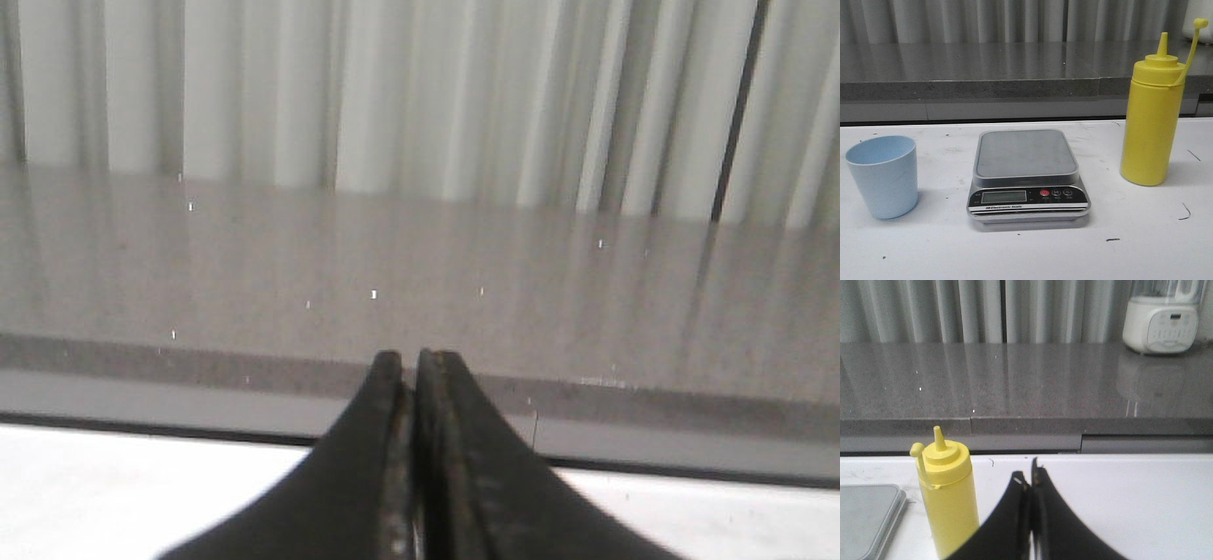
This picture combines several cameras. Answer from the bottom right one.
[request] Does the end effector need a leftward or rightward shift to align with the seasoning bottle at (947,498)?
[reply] Left
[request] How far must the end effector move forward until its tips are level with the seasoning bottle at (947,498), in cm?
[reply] About 17.4 cm
